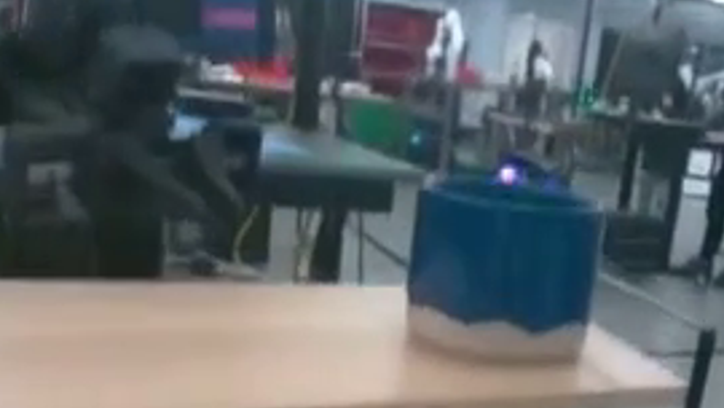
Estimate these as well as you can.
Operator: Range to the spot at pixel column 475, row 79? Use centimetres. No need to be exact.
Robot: 523 cm
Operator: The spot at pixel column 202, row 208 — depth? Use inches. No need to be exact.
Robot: 24 in
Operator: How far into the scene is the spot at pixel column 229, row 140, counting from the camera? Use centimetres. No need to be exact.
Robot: 67 cm
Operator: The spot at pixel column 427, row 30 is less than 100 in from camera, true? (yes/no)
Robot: No
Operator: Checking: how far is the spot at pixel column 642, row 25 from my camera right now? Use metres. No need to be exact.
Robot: 4.88 m
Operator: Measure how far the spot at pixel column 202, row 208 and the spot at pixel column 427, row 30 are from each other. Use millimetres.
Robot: 4751 mm
